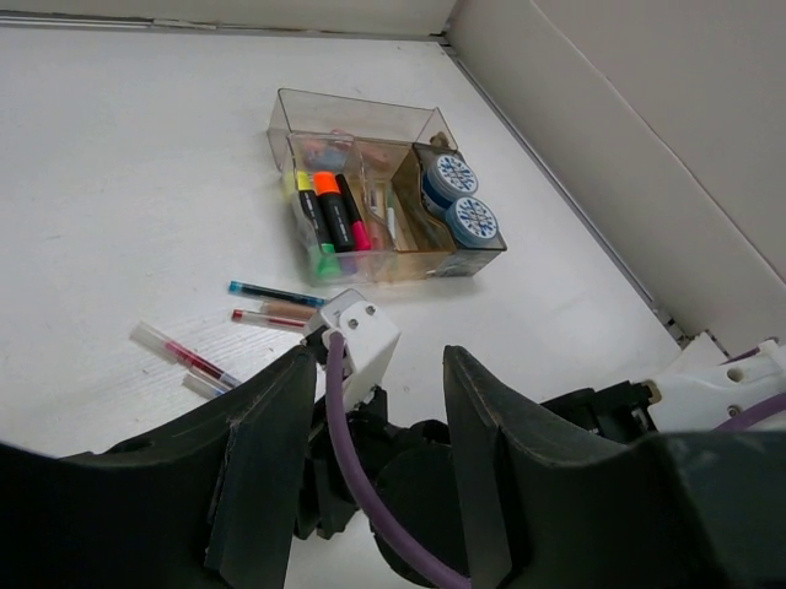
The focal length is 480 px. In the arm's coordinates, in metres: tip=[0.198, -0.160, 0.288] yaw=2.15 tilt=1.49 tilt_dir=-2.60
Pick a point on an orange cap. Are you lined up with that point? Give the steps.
Orange cap: pixel (326, 183)
Spot straight below the gripper: (238, 510)
Offset right in the image ≈ 0.033 m
Offset up in the image ≈ 0.339 m
Image right, in the arm's axes = (cos(yaw), sin(yaw)) = (cos(2.15), sin(2.15)) = (-0.547, 0.837)
Image up, in the arm's axes = (-sin(yaw), cos(yaw)) = (-0.837, -0.547)
Move = offset right × image right + offset up × image up = 0.033 × (-0.547, 0.837) + 0.339 × (-0.837, -0.547) = (-0.302, -0.158) m
Target = tip + move = (0.198, -0.160) + (-0.302, -0.158) = (-0.104, -0.318) m
Distance to move = √((-0.302)² + (-0.158)²) = 0.341 m
Lined up (within 0.02 m)? 0.341 ≥ 0.02, so no
